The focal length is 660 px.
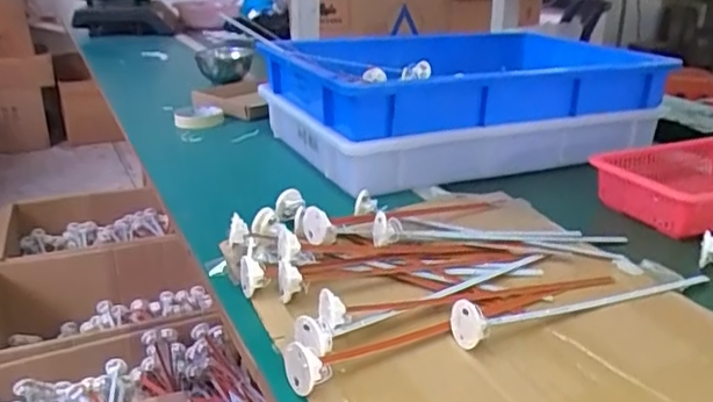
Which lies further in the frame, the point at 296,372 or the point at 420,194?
the point at 420,194

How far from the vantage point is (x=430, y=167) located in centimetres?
85.6

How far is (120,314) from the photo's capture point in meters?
1.542

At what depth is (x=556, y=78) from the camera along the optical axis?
2.901ft

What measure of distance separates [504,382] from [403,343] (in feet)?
0.290

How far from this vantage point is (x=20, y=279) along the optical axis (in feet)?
4.745

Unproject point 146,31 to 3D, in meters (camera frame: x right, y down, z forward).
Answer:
(-0.497, -0.401, 1.564)

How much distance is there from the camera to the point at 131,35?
1614 mm

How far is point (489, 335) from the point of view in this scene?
0.534m

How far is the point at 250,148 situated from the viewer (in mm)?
1020

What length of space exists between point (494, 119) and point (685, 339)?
15.74 inches

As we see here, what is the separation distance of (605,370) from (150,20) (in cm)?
132.2

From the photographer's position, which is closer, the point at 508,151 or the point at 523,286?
the point at 523,286

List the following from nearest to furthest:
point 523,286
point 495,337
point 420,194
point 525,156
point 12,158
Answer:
point 495,337 → point 523,286 → point 420,194 → point 525,156 → point 12,158

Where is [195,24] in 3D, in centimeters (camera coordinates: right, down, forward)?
(-41.4, -45.3, 169.8)

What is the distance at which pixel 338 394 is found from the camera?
484 mm

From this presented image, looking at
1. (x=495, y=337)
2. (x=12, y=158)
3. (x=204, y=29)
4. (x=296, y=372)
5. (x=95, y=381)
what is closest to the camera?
(x=296, y=372)

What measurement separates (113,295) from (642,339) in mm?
1272

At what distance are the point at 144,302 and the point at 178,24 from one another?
70.8 centimetres

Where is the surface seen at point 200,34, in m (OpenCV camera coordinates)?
(-0.409, -0.436, 1.726)

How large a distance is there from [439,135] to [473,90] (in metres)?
0.071

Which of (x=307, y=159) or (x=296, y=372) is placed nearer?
(x=296, y=372)

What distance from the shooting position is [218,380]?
126.5cm
